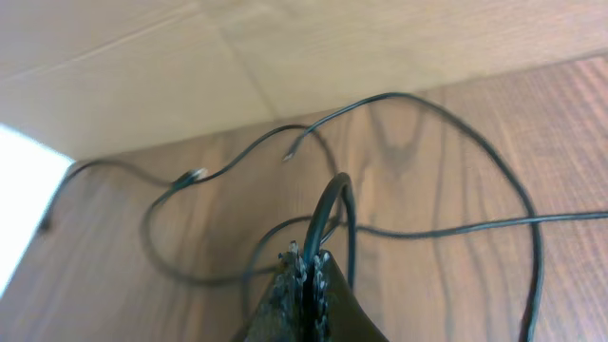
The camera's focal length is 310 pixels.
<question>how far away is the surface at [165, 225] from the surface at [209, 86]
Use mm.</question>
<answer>183 mm</answer>
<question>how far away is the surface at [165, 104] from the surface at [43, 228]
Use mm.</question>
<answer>301 mm</answer>
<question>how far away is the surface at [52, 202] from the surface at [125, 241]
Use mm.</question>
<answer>214 mm</answer>
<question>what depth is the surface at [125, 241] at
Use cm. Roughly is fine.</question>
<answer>40 cm</answer>
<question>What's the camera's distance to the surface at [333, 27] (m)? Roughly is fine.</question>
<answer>0.29 m</answer>
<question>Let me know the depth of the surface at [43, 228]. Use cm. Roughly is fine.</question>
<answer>48 cm</answer>
